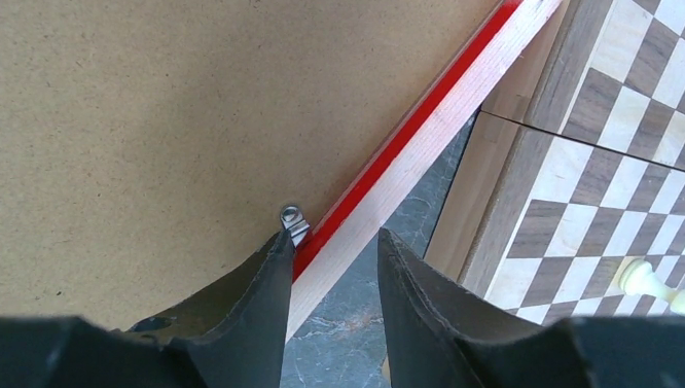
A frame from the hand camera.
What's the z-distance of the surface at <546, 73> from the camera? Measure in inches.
6.7 in

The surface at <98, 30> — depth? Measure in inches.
4.0 in

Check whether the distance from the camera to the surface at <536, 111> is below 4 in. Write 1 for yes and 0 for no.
0

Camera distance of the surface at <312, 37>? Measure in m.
0.129 m

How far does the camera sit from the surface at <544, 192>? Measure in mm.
198 mm

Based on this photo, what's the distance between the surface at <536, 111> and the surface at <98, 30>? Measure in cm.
15.1 cm

